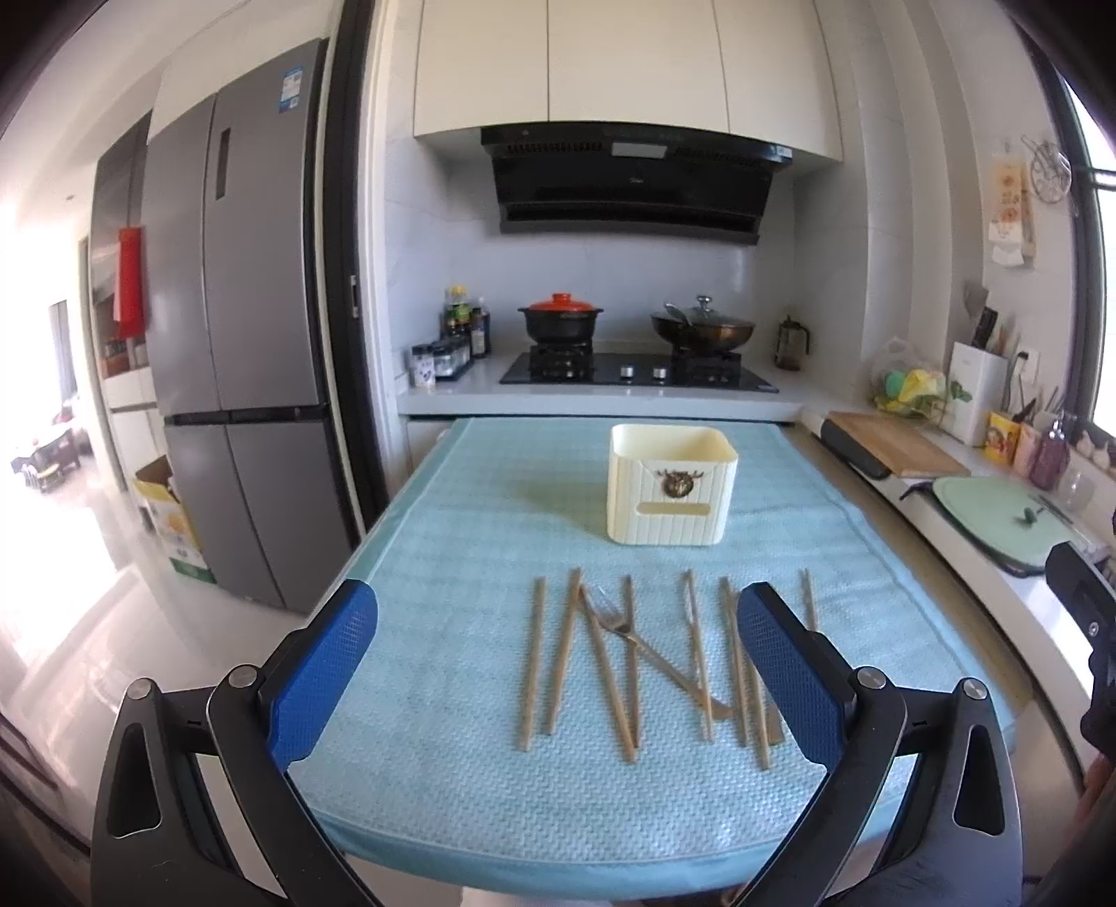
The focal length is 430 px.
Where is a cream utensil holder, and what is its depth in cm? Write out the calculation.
Position in the image: (672, 476)
Edges: (608, 483), (732, 488)
Span in the image = √((732 - 608)² + (488 - 483)²) = 124 px
Real span ≈ 15.8 cm
Depth = focal length × real span / span in the image = 430 × 15.8 / 124 = 54.8 cm
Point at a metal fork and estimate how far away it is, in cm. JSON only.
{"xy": [610, 615], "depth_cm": 43.7}
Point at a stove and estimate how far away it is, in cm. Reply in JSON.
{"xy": [548, 363], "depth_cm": 120.1}
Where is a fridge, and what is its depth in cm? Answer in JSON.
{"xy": [234, 332], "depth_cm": 90.9}
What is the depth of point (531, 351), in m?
1.20
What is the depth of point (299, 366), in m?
0.94
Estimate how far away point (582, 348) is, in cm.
123.4
